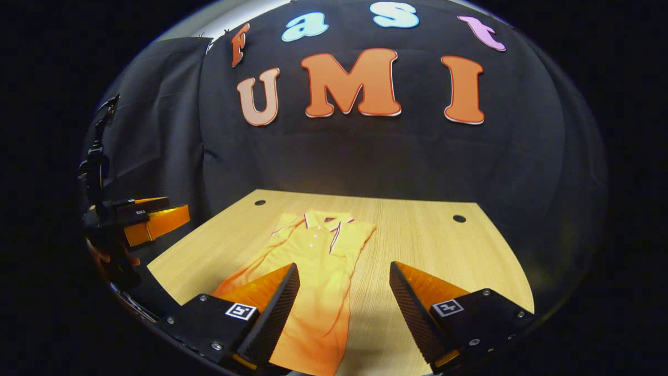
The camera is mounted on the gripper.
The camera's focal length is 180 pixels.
Question: Which is the more faraway one, point (332, 173) or the shirt located at (316, 286)?
Answer: point (332, 173)

Question: Tell me the distance from the viewpoint to point (347, 149). I need it in cm. Number only.
Answer: 66.9

Question: Estimate the camera's range to point (331, 110). I need it in cm. Number only.
Answer: 59.8

Question: What depth does the camera see point (268, 297) at, in cm? Number only.
Answer: 8.8

Question: What's the extra depth of point (222, 91) beyond point (386, 77), in cm? Number only.
Answer: 16.5

Question: what is distance between point (222, 91) and the shirt located at (316, 286)
I need it in cm. Number only.
Answer: 98.2

Question: How far is it from point (386, 77) over to point (346, 222), in cm? Number only.
Answer: 55.5

Question: Is point (346, 222) in excess of 100cm from the lens?
Answer: no

